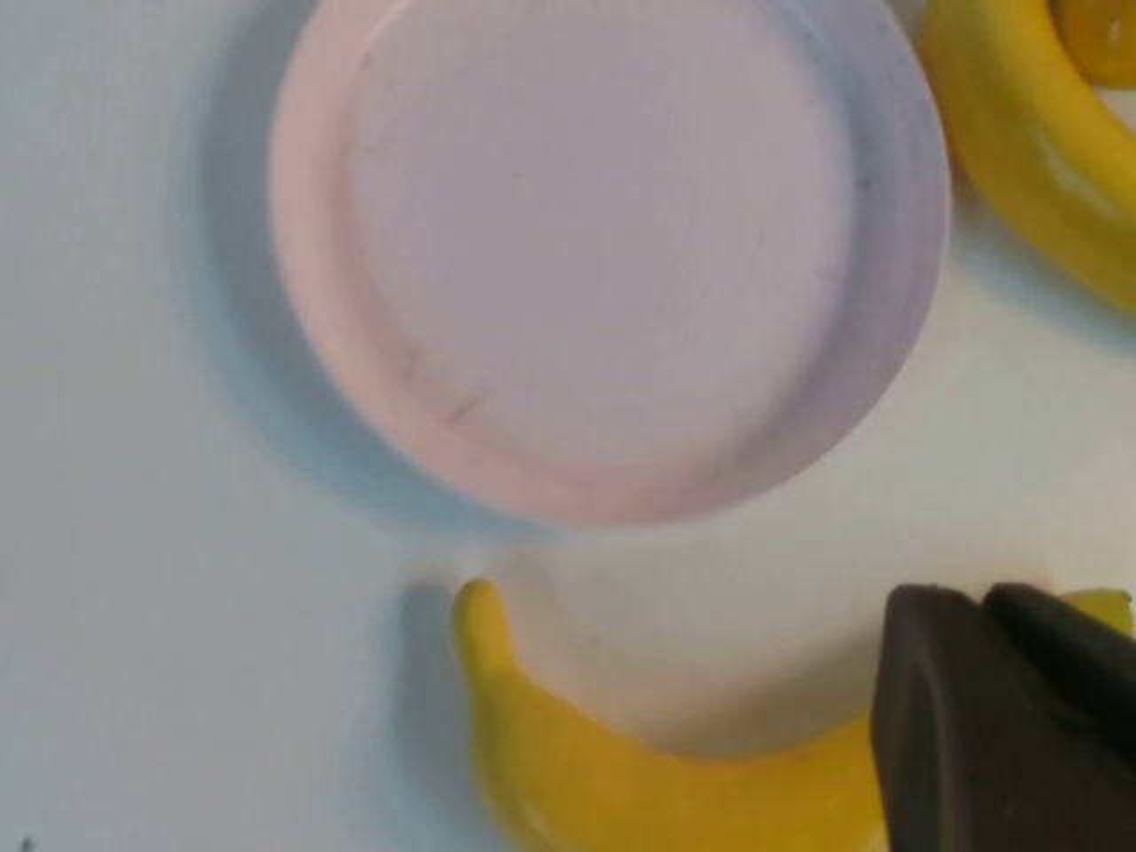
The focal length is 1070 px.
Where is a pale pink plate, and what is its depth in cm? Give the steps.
Location: (609, 249)
Opposite edges: (281, 262), (939, 262)
Size in pixels = 939 - 281 = 658 px
Actual size: about 18.4 cm
Distance = focal length * actual size / size in pixels = 1070 * 18.4 / 658 = 29.9 cm
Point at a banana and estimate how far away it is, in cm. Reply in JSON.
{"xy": [1035, 137], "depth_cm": 28.7}
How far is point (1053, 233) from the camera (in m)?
0.295
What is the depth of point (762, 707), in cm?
28.8
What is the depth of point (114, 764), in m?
0.268
